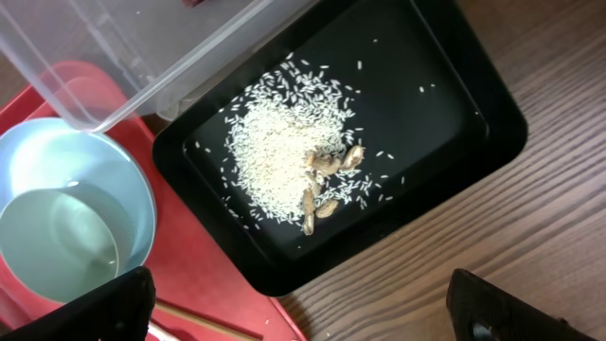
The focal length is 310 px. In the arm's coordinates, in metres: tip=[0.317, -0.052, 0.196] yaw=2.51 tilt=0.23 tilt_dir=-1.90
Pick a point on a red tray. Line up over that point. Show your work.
Red tray: pixel (203, 285)
Where the gripper would land: (315, 164)
Offset right in the image ≈ -0.122 m
Offset up in the image ≈ -0.144 m
Image right, in the arm's axes = (cos(yaw), sin(yaw)) = (cos(2.51), sin(2.51)) = (-0.807, 0.590)
Image up, in the arm's axes = (-sin(yaw), cos(yaw)) = (-0.590, -0.807)
Move = offset right · image right + offset up · image up = -0.122 · (-0.807, 0.590) + (-0.144) · (-0.590, -0.807) = (0.183, 0.044) m
Target = tip + move = (0.317, -0.052) + (0.183, 0.044) = (0.500, -0.008) m
Distance to move = √(0.183² + 0.044²) = 0.188 m
Lined up to begin with (within 0.02 m)? 0.188 ≥ 0.02, so no
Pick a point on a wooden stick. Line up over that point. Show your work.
Wooden stick: pixel (204, 325)
Where the gripper would land: (315, 164)
Offset right in the image ≈ -0.123 m
Offset up in the image ≈ -0.194 m
Image right, in the arm's axes = (cos(yaw), sin(yaw)) = (cos(2.51), sin(2.51)) = (-0.807, 0.590)
Image up, in the arm's axes = (-sin(yaw), cos(yaw)) = (-0.590, -0.807)
Move = offset right · image right + offset up · image up = -0.123 · (-0.807, 0.590) + (-0.194) · (-0.590, -0.807) = (0.214, 0.084) m
Target = tip + move = (0.317, -0.052) + (0.214, 0.084) = (0.531, 0.032) m
Distance to move = √(0.214² + 0.084²) = 0.230 m
Lined up to begin with (within 0.02 m)? 0.230 ≥ 0.02, so no
